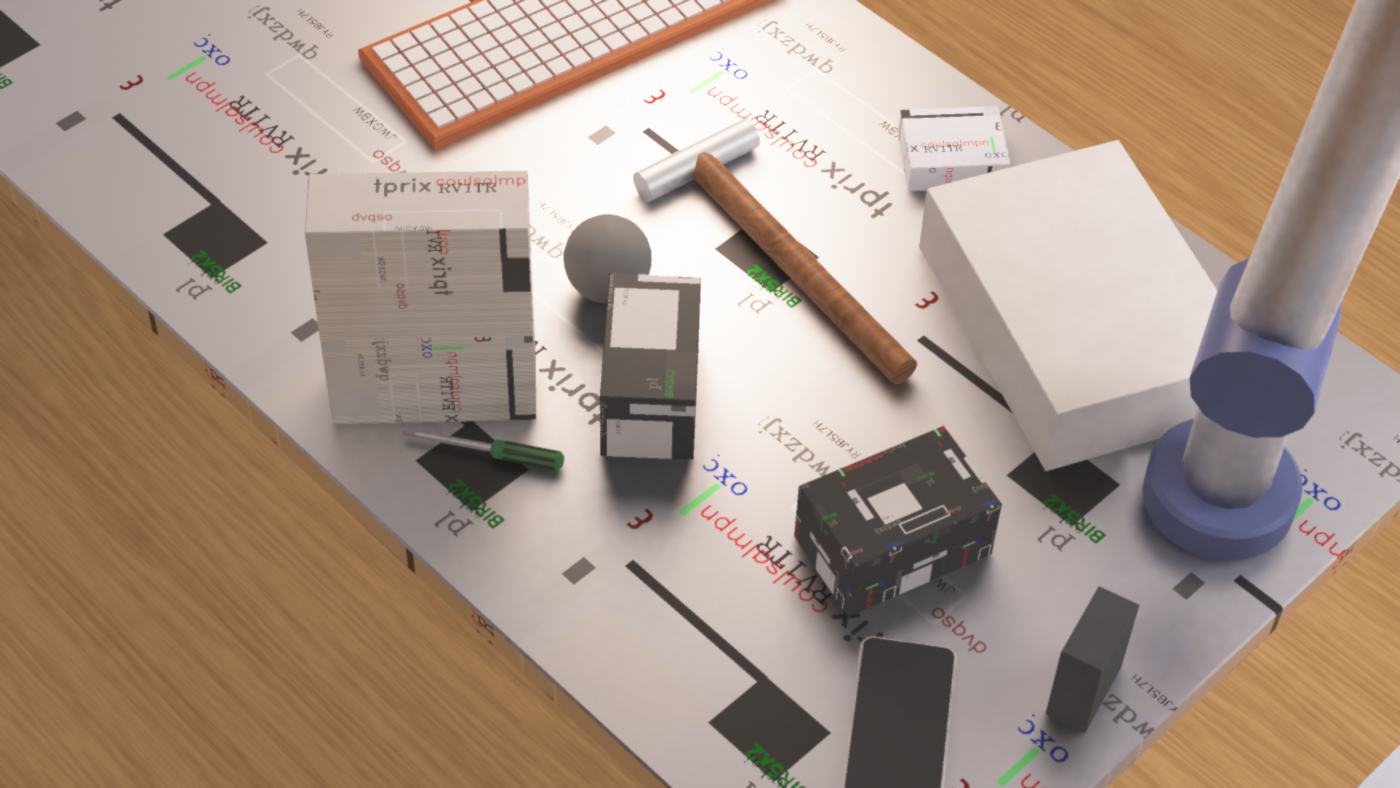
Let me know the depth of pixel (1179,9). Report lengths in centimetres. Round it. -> 330 centimeters
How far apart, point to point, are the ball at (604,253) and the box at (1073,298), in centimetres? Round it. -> 36 centimeters
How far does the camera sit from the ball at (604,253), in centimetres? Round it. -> 190 centimeters
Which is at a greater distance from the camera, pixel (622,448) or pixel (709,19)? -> pixel (709,19)
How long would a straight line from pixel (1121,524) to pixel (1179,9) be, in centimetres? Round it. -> 162 centimeters
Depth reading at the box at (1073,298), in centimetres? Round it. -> 188 centimeters
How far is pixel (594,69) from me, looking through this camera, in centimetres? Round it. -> 210 centimeters
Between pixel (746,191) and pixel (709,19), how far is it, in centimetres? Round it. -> 22 centimeters
